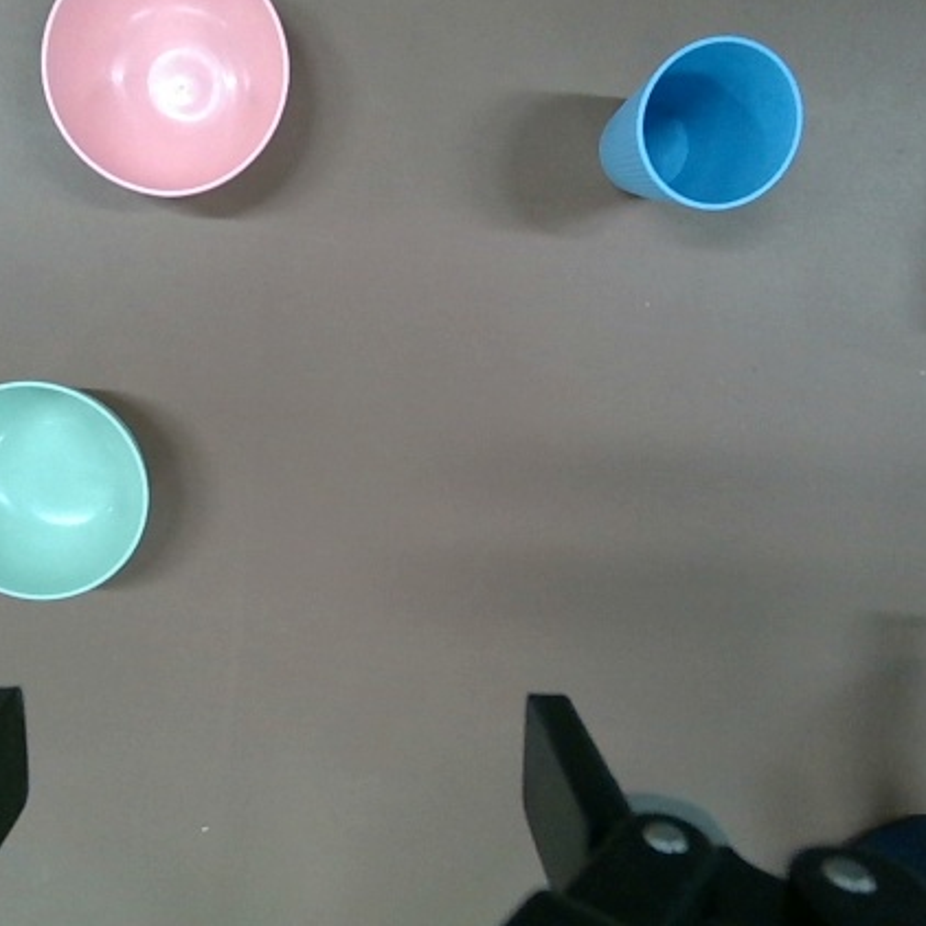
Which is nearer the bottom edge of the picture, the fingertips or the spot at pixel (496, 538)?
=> the fingertips
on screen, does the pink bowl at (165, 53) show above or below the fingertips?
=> above
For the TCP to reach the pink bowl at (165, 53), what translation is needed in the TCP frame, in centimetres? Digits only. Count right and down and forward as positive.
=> -8.8, -22.6, 36.6
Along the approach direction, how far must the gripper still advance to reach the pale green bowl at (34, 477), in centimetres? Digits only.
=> 38.8
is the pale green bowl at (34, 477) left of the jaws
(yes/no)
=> yes
